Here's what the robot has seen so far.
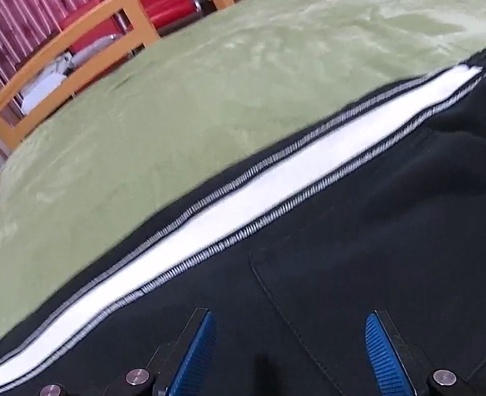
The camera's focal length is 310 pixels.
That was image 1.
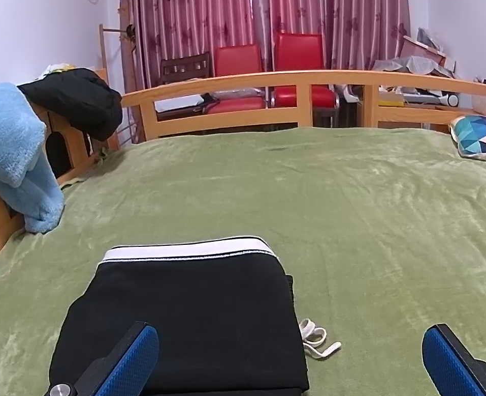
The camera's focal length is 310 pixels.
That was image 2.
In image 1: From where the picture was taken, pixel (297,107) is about 357mm away.
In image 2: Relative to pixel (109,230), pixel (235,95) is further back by 1400mm.
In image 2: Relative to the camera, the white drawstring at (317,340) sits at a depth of 372mm.
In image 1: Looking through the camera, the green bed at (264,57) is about 516mm away.
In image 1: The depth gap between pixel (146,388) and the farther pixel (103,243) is 271mm.
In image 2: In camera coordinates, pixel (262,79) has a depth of 1207mm.
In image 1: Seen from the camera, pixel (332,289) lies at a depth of 160mm.
